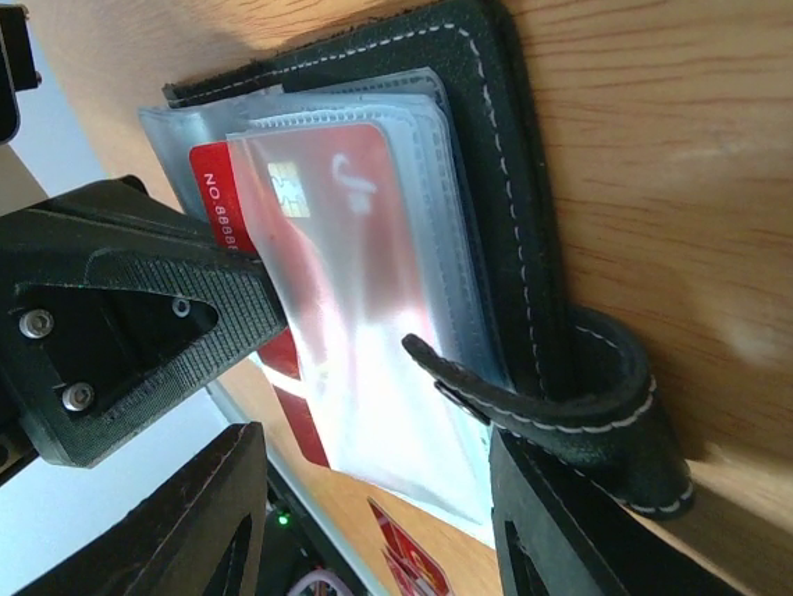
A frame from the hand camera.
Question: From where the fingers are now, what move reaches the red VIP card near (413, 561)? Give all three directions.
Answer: 1 cm right / 14 cm down / 8 cm forward

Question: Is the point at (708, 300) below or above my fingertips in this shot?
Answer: above

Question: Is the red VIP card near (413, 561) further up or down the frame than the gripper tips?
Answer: down

